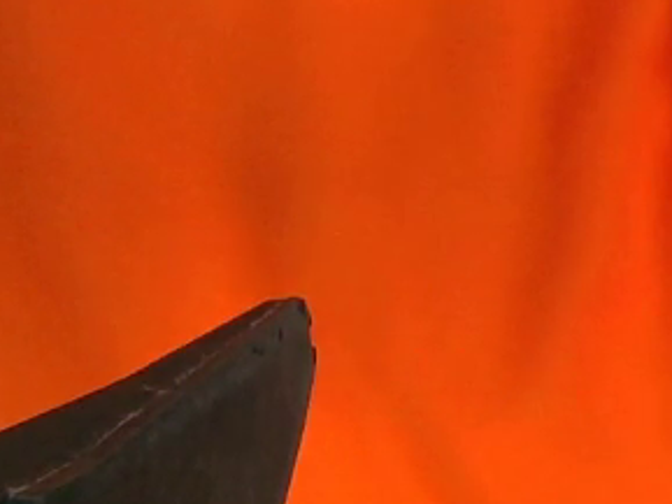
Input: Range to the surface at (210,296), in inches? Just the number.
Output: 9.8
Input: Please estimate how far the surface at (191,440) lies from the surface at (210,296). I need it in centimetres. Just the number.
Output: 13.1
